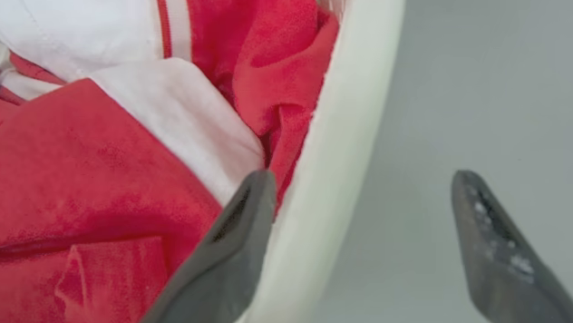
real distance the spot at pixel column 441, row 271 to the spot at pixel column 432, row 11: 0.15 metres
the spot at pixel column 23, row 195 z distance from camera: 0.18 metres
estimated depth of the spot at pixel column 432, row 11: 0.25 metres
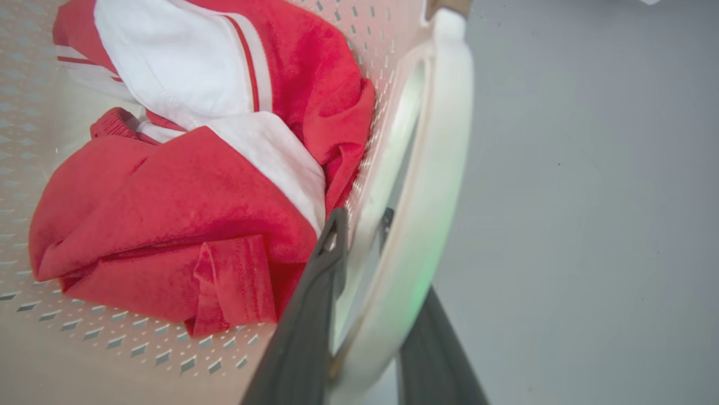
real distance the spot at pixel column 637, row 99 to the spot at pixel column 571, row 280: 0.22 metres
the spot at pixel column 571, row 280 z distance from camera: 0.32 metres
estimated depth of the spot at pixel column 640, row 85: 0.31 metres
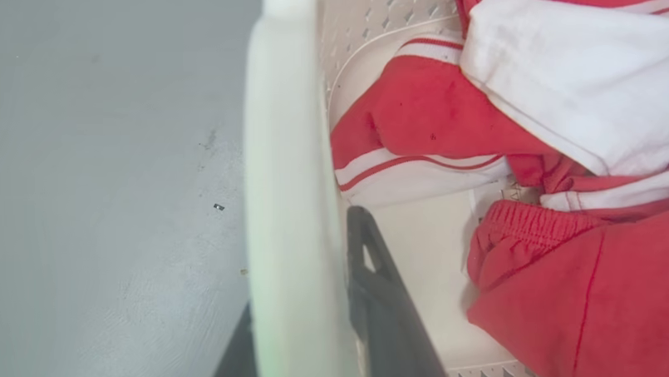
real distance the spot at pixel column 610, row 211 to the spot at pixel column 87, row 356: 0.40 metres
the spot at pixel column 610, row 211 z distance from camera: 0.21 metres
estimated depth of the spot at pixel column 397, row 164: 0.23 metres
